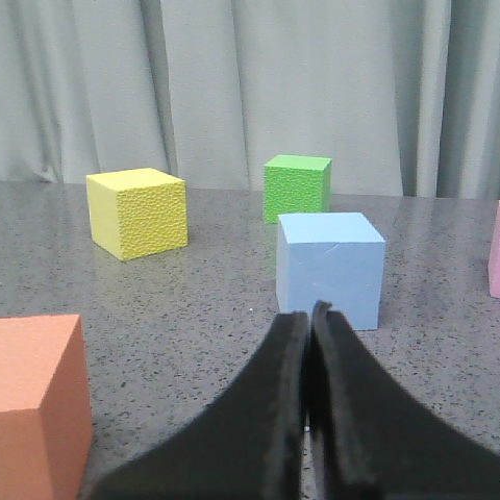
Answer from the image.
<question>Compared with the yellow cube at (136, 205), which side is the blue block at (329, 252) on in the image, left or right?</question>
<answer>right</answer>
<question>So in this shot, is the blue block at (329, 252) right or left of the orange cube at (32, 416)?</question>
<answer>right</answer>
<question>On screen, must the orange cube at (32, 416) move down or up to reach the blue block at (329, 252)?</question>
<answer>up</answer>
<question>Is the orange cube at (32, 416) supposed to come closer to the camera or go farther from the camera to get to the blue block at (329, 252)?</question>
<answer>farther</answer>
